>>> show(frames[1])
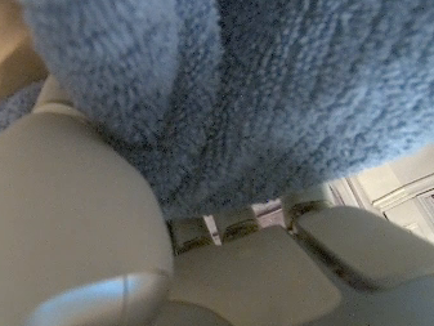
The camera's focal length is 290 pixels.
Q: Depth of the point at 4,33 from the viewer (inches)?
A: 3.5 inches
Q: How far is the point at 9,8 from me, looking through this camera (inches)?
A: 3.2 inches
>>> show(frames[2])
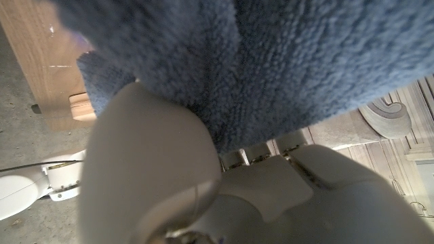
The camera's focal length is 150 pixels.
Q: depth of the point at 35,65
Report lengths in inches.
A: 7.9 inches
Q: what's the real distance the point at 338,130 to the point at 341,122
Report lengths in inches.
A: 1.1 inches
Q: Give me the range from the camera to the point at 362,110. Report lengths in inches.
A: 20.1 inches
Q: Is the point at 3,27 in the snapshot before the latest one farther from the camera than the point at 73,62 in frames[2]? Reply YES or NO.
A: NO
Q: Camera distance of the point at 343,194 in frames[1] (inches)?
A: 18.6 inches
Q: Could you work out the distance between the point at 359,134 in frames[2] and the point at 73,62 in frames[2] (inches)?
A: 30.7 inches
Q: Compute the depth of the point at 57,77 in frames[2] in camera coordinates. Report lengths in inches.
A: 9.3 inches
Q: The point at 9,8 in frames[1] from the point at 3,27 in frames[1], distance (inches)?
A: 0.3 inches
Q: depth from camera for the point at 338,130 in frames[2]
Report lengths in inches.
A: 22.1 inches
